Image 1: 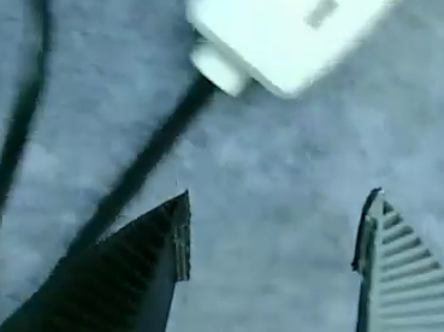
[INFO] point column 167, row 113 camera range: 12.8 centimetres.
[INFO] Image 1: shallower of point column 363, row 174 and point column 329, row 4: Point column 329, row 4.
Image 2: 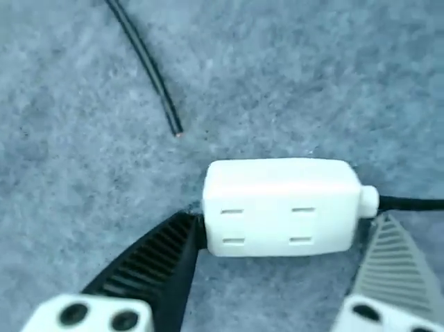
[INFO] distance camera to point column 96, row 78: 11.6 centimetres.
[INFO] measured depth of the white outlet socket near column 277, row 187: 10.1 centimetres.
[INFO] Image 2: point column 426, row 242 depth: 11.8 centimetres.
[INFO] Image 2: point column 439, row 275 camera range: 12.1 centimetres.
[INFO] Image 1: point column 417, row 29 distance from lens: 12.0 centimetres.
